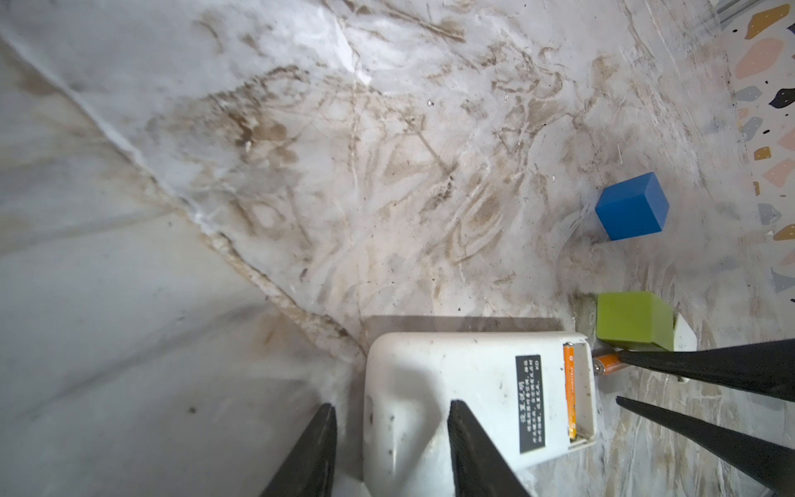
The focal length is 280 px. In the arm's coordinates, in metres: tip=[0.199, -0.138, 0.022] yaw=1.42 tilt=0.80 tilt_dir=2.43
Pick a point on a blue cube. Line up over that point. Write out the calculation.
Blue cube: pixel (633, 202)
Where the gripper would land: (389, 423)
Error right in the image ≈ 0.183 m
Error up in the image ≈ 0.105 m
Image right, in the arm's axes = (cos(yaw), sin(yaw)) = (cos(1.42), sin(1.42)) = (0.150, 0.989)
Image up, in the arm's axes = (-sin(yaw), cos(yaw)) = (-0.989, 0.150)
Move = error right * image right + error up * image up = 0.183 * (0.150, 0.989) + 0.105 * (-0.989, 0.150) = (-0.076, 0.197) m
Target = tip + move = (0.199, -0.138) + (-0.076, 0.197) = (0.123, 0.059) m
Distance to move = sqrt((-0.076)^2 + 0.197^2) = 0.211 m
Lined up before moving (within 0.02 m)? 0.211 >= 0.02, so no
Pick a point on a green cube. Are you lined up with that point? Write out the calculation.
Green cube: pixel (633, 314)
Where the gripper would land: (389, 423)
Error right in the image ≈ 0.169 m
Error up in the image ≈ 0.034 m
Image right, in the arm's axes = (cos(yaw), sin(yaw)) = (cos(1.42), sin(1.42)) = (0.150, 0.989)
Image up, in the arm's axes = (-sin(yaw), cos(yaw)) = (-0.989, 0.150)
Move = error right * image right + error up * image up = 0.169 * (0.150, 0.989) + 0.034 * (-0.989, 0.150) = (-0.008, 0.172) m
Target = tip + move = (0.199, -0.138) + (-0.008, 0.172) = (0.191, 0.034) m
Distance to move = sqrt((-0.008)^2 + 0.172^2) = 0.172 m
Lined up (within 0.02 m)? 0.172 >= 0.02, so no
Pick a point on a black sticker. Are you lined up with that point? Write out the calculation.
Black sticker: pixel (528, 363)
Where the gripper would land: (389, 423)
Error right in the image ≈ 0.070 m
Error up in the image ≈ 0.014 m
Image right, in the arm's axes = (cos(yaw), sin(yaw)) = (cos(1.42), sin(1.42)) = (0.150, 0.989)
Image up, in the arm's axes = (-sin(yaw), cos(yaw)) = (-0.989, 0.150)
Move = error right * image right + error up * image up = 0.070 * (0.150, 0.989) + 0.014 * (-0.989, 0.150) = (-0.003, 0.071) m
Target = tip + move = (0.199, -0.138) + (-0.003, 0.071) = (0.196, -0.067) m
Distance to move = sqrt((-0.003)^2 + 0.071^2) = 0.071 m
Lined up (within 0.02 m)? 0.071 >= 0.02, so no
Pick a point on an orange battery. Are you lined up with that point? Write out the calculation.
Orange battery: pixel (567, 346)
Where the gripper would land: (389, 423)
Error right in the image ≈ 0.104 m
Error up in the image ≈ 0.019 m
Image right, in the arm's axes = (cos(yaw), sin(yaw)) = (cos(1.42), sin(1.42)) = (0.150, 0.989)
Image up, in the arm's axes = (-sin(yaw), cos(yaw)) = (-0.989, 0.150)
Move = error right * image right + error up * image up = 0.104 * (0.150, 0.989) + 0.019 * (-0.989, 0.150) = (-0.003, 0.106) m
Target = tip + move = (0.199, -0.138) + (-0.003, 0.106) = (0.196, -0.032) m
Distance to move = sqrt((-0.003)^2 + 0.106^2) = 0.106 m
Lined up (within 0.02 m)? 0.106 >= 0.02, so no
